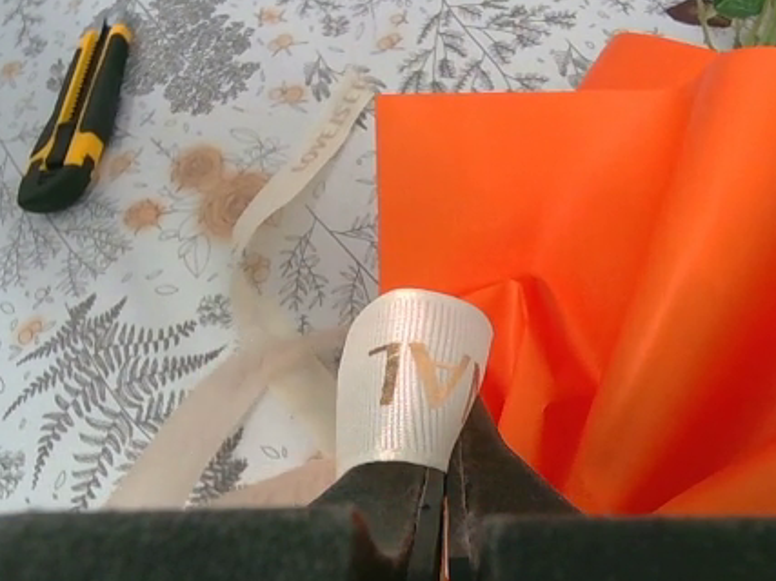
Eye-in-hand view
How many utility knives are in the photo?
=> There is one utility knife.
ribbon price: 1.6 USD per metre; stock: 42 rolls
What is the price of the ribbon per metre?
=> The ribbon costs 1.6 USD per metre.
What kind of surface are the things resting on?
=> A white surface with a botanical print
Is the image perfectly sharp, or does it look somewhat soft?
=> The image looks somewhat soft, with fine details a little blurred.
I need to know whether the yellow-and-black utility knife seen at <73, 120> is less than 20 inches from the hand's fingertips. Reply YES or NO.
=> YES
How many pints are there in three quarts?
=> There are six pints in three quarts.
